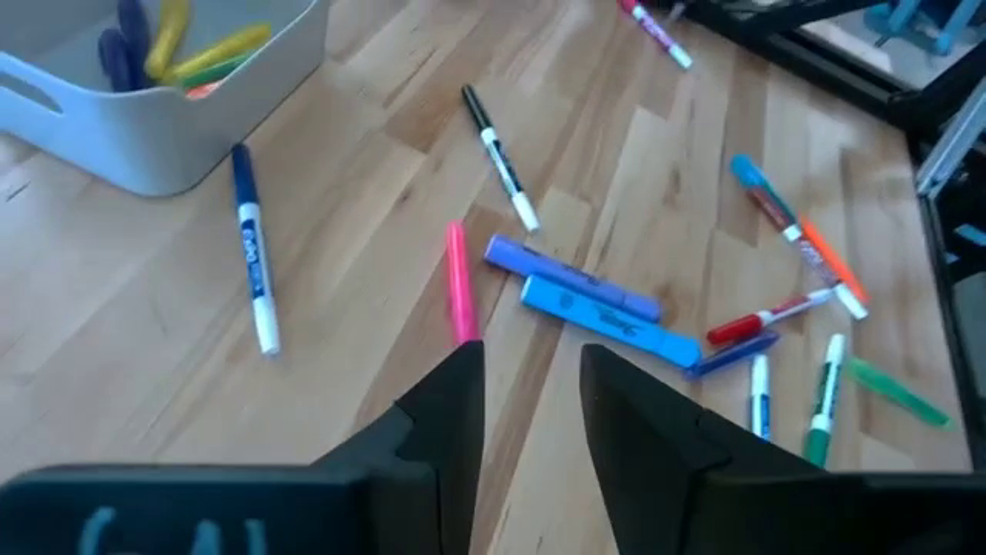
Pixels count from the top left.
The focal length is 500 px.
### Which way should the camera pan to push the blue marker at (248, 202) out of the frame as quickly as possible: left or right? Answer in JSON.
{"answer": "right"}

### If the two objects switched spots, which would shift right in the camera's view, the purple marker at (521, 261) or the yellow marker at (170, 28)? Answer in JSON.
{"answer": "the yellow marker"}

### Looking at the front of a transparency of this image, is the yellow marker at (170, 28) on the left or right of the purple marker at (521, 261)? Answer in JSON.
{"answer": "left"}

